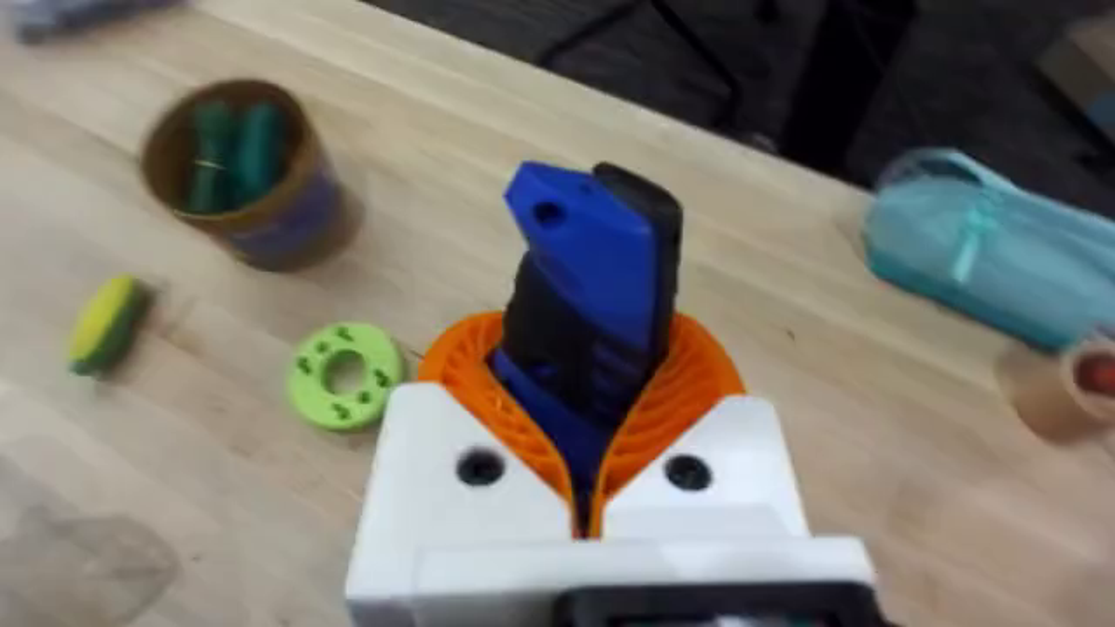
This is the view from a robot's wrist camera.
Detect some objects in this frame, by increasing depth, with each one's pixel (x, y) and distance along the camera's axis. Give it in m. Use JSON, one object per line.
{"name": "brown cardboard tube", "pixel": [1047, 396], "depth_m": 0.472}
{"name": "light blue pouch", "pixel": [941, 225], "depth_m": 0.503}
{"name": "green plastic ring", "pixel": [307, 389], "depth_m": 0.517}
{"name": "yellow and green corn toy", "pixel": [103, 333], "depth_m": 0.531}
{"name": "brown cup", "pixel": [302, 220], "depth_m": 0.540}

